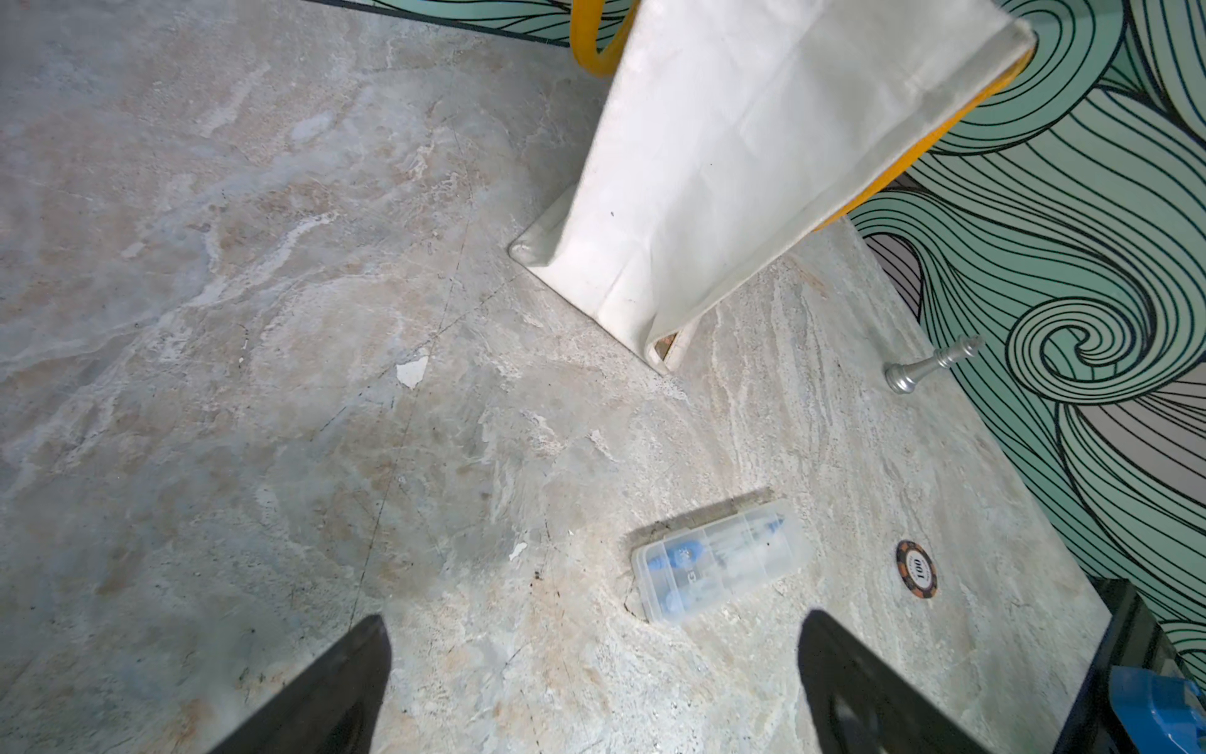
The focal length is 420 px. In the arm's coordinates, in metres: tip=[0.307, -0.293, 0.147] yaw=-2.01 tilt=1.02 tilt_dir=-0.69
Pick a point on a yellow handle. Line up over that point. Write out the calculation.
Yellow handle: pixel (580, 40)
Where the gripper would land: (491, 628)
Error right in the image ≈ -0.001 m
Error up in the image ≈ 0.269 m
Image right, in the arm's axes = (cos(yaw), sin(yaw)) = (cos(-2.01), sin(-2.01)) = (-0.425, -0.905)
Image up, in the arm's axes = (-sin(yaw), cos(yaw)) = (0.905, -0.425)
Move = error right · image right + error up · image up = -0.001 · (-0.425, -0.905) + 0.269 · (0.905, -0.425) = (0.244, -0.113) m
Goal = tip + move = (0.307, -0.293) + (0.244, -0.113) = (0.551, -0.406) m
Length of the move = √(0.244² + (-0.113)²) = 0.269 m
Lined up to begin with (within 0.02 m)? 0.269 ≥ 0.02, so no
